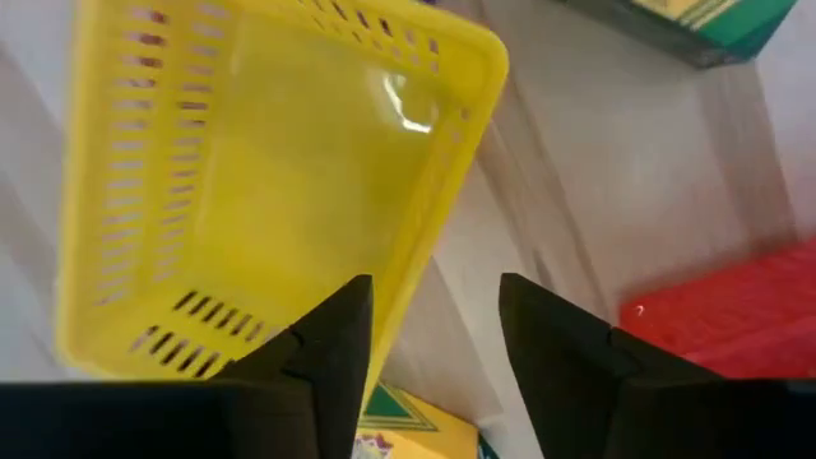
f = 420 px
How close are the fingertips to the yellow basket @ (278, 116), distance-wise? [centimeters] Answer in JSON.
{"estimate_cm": 10.8}
